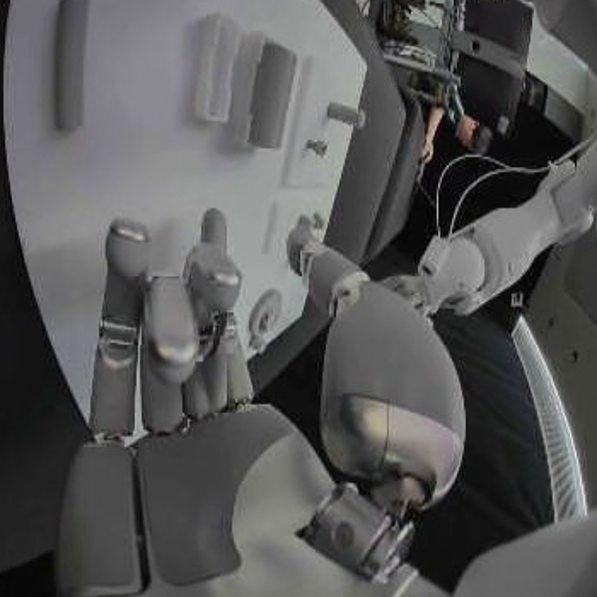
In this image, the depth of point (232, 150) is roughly 6 inches.
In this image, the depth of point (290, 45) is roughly 6 inches.
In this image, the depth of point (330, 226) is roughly 16 inches.
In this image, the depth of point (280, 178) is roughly 9 inches.
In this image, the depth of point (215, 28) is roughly 4 inches.
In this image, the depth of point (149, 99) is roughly 4 inches.
